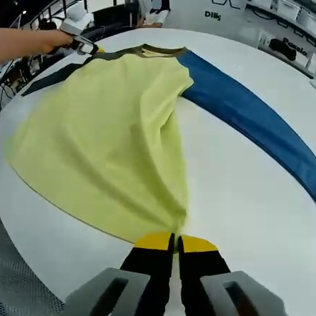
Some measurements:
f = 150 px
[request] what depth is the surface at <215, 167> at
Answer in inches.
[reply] 5.8in
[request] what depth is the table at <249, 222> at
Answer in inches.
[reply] 4.5in
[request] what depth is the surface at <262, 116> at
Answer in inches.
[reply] 7.5in
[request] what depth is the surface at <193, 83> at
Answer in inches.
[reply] 8.9in
